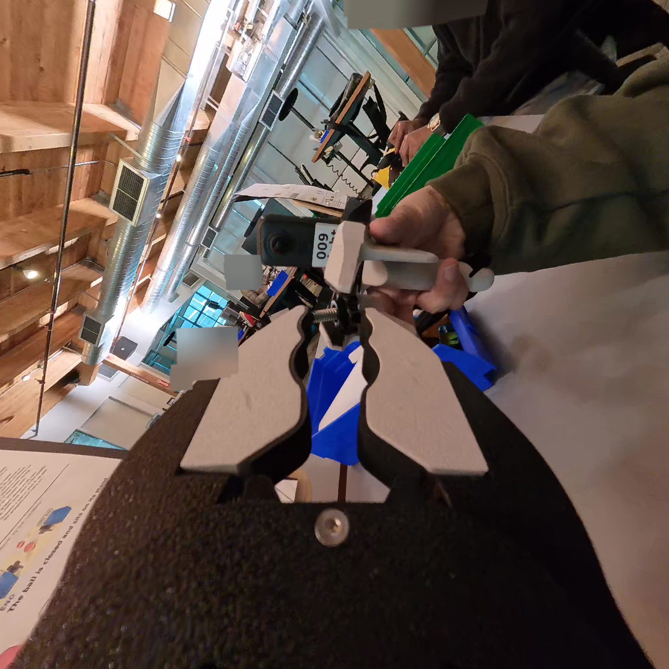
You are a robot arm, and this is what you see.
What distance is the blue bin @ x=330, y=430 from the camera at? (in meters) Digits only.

0.388

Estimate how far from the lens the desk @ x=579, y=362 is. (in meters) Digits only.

0.267

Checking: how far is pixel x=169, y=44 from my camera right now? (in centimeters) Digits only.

262.0

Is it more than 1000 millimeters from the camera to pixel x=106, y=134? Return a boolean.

true

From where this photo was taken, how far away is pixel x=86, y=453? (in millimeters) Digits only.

355

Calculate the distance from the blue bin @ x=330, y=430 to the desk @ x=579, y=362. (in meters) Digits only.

0.288

